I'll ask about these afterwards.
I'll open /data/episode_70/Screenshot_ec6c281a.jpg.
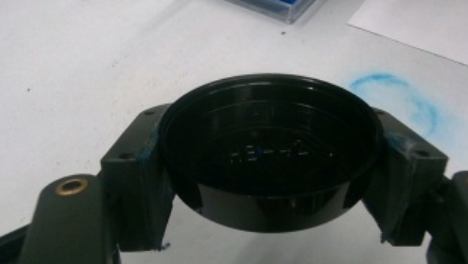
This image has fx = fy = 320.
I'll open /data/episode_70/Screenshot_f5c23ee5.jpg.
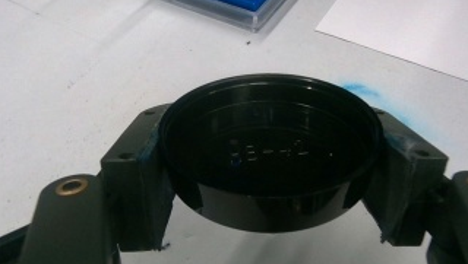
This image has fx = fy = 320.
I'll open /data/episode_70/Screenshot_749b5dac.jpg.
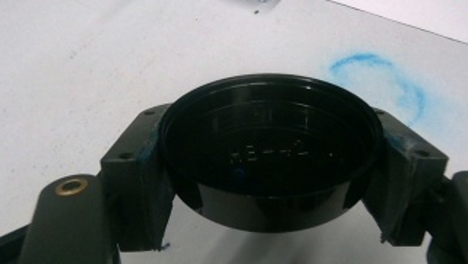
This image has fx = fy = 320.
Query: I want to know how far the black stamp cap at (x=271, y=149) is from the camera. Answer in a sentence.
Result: The depth is 9.1 centimeters.
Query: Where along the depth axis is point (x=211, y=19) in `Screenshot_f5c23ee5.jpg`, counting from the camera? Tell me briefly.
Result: About 21.1 centimeters from the camera.
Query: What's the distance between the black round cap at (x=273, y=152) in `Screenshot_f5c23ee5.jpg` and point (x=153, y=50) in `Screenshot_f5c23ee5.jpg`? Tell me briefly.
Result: Looks like 13.2 centimeters.
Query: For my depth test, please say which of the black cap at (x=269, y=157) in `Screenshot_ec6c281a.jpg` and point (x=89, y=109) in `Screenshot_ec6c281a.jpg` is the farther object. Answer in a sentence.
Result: Point (x=89, y=109) in `Screenshot_ec6c281a.jpg` is farther.
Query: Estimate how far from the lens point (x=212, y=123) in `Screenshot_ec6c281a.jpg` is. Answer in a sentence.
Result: It's 10.7 centimeters away.
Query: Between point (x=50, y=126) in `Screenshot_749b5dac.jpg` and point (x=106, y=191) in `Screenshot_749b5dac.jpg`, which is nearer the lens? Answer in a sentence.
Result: Point (x=106, y=191) in `Screenshot_749b5dac.jpg` is nearer the lens.
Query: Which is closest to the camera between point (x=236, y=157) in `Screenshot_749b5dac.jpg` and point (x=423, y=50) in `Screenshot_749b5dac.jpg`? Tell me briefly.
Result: Point (x=236, y=157) in `Screenshot_749b5dac.jpg`.
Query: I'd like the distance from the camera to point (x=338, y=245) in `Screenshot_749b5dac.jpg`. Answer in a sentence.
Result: That's 11.5 centimeters.
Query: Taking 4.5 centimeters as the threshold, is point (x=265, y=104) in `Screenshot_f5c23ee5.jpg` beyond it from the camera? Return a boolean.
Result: true
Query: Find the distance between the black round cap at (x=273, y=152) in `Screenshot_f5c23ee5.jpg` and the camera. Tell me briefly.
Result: 10.2 centimeters or so.
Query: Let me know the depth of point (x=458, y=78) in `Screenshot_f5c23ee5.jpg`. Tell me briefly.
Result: Depth: 16.0 centimeters.
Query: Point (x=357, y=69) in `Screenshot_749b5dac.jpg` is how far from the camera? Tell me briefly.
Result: About 15.7 centimeters.
